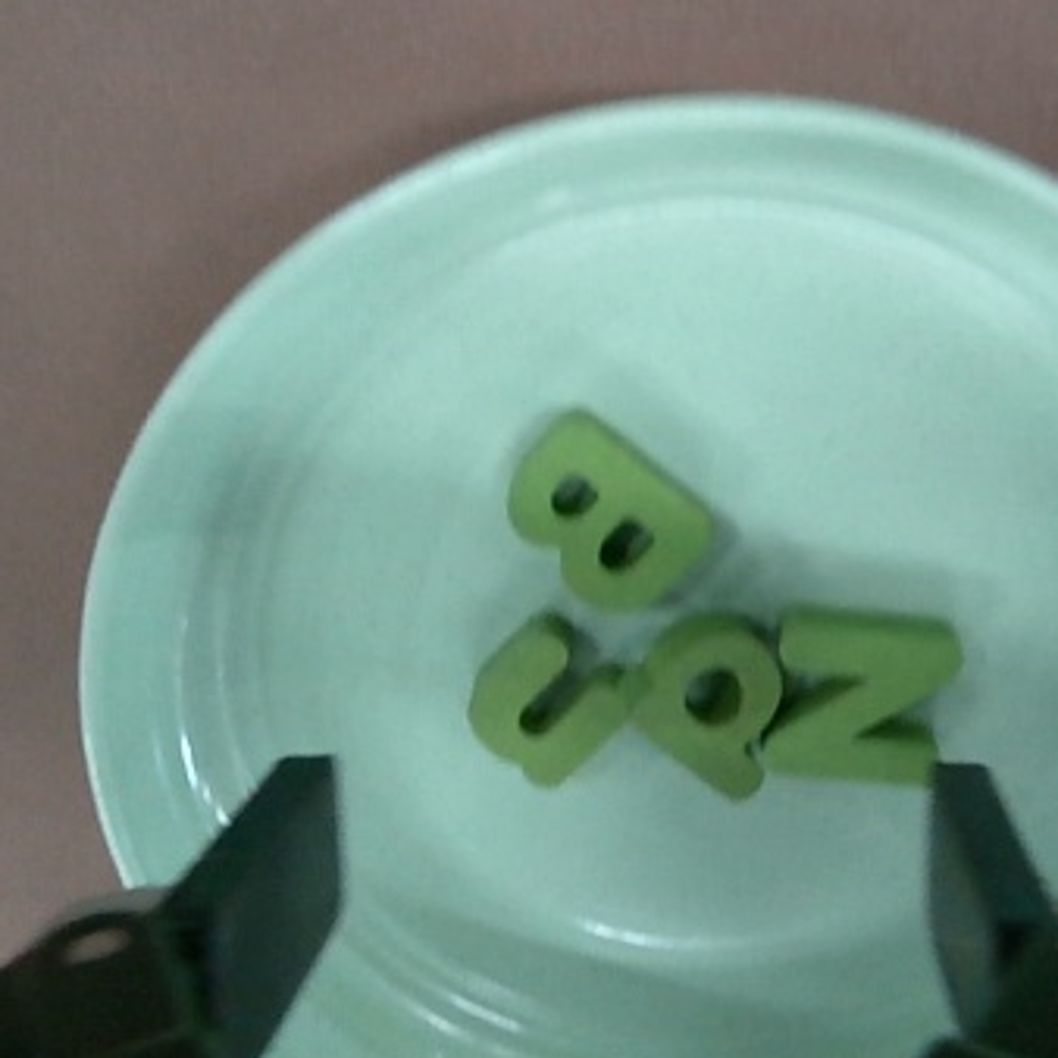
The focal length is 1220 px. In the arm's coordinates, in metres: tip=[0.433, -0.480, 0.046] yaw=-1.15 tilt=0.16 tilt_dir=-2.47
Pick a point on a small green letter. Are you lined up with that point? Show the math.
Small green letter: at (590, 499)
Where the gripper would land: (635, 719)
Offset right in the picture ≈ -0.006 m
Offset up in the picture ≈ 0.036 m
Picture right, in the arm's axes = (cos(yaw), sin(yaw)) = (cos(-1.15), sin(-1.15)) = (0.408, -0.913)
Picture up, in the arm's axes = (-sin(yaw), cos(yaw)) = (0.913, 0.408)
Move = offset right × picture right + offset up × picture up = -0.006 × (0.408, -0.913) + 0.036 × (0.913, 0.408) = (0.030, 0.020) m
New position = tip + move = (0.433, -0.480) + (0.030, 0.020) = (0.463, -0.460) m
Length of the move = √(0.030² + 0.020²) = 0.036 m
Lined up (within 0.02 m)? 0.036 ≥ 0.02, so no
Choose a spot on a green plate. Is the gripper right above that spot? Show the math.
Green plate: at (943, 399)
Where the gripper would land: (635, 719)
Offset right in the picture ≈ 0.052 m
Offset up in the picture ≈ 0.049 m
Picture right, in the arm's axes = (cos(yaw), sin(yaw)) = (cos(-1.15), sin(-1.15)) = (0.408, -0.913)
Picture up, in the arm's axes = (-sin(yaw), cos(yaw)) = (0.913, 0.408)
Move = offset right × picture right + offset up × picture up = 0.052 × (0.408, -0.913) + 0.049 × (0.913, 0.408) = (0.066, -0.027) m
New position = tip + move = (0.433, -0.480) + (0.066, -0.027) = (0.499, -0.507) m
Length of the move = √(0.066² + (-0.027)²) = 0.071 m
Lined up (within 0.02 m)? 0.071 ≥ 0.02, so no
